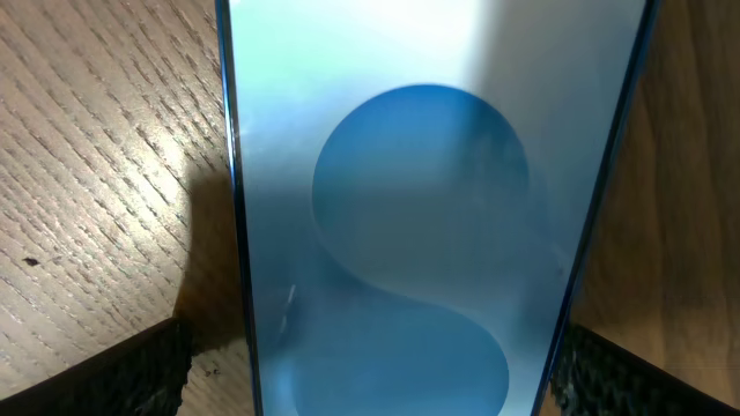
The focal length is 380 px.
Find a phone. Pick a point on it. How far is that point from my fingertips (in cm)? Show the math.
Where the fingertips would meet: at (369, 341), depth ≈ 9.5 cm
Phone: at (424, 111), depth ≈ 7.6 cm
Ahead = object depth - fingertip depth = 7.6 - 9.5 = -1.9 cm
Right of the fingertips ≈ 1.1 cm
Down from the fingertips ≈ -5.3 cm
Straight-line distance = sqrt(ahead^2 + right^2 + down^2) = sqrt((-1.9)^2 + 1.1^2 + (-5.3)^2) = 5.7 cm
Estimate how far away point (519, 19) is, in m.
0.07
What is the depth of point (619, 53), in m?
0.07
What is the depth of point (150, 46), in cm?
7.3
